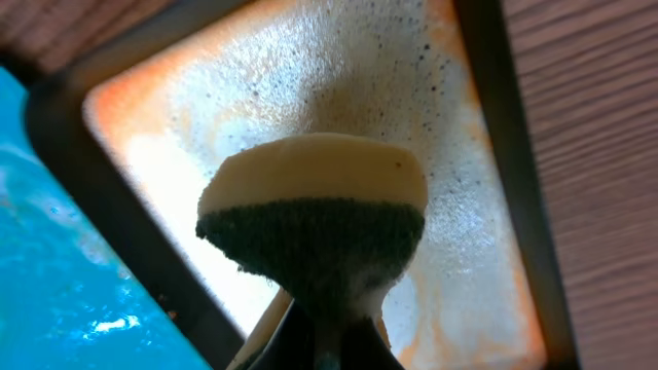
Not the pixel distance, the real one: how far is the spot at pixel (344, 31) from the spot at pixel (211, 84)? Answer: 65 mm
Q: distance between the spot at pixel (106, 191) and the spot at pixel (457, 325)? Answer: 209 mm
At what distance from the camera does the spot at pixel (79, 320) appear? Answer: 236 mm
